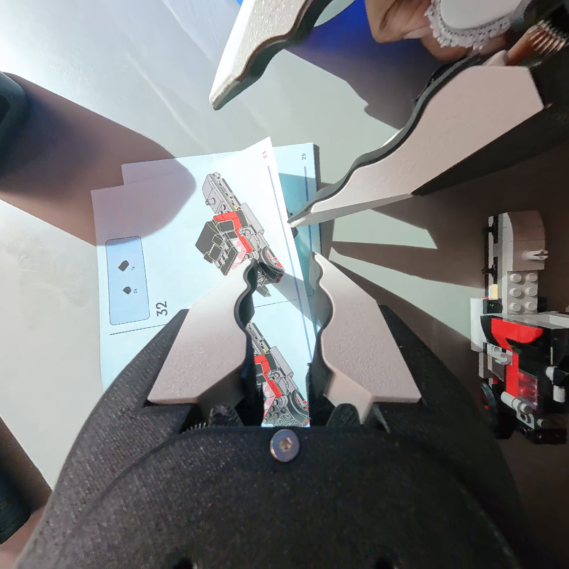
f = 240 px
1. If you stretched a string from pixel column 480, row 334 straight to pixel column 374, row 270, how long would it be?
Roughly 71 mm in a straight line.
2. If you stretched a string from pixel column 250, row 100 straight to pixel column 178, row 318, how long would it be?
Roughly 143 mm in a straight line.
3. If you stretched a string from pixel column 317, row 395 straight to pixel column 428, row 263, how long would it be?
Roughly 110 mm in a straight line.
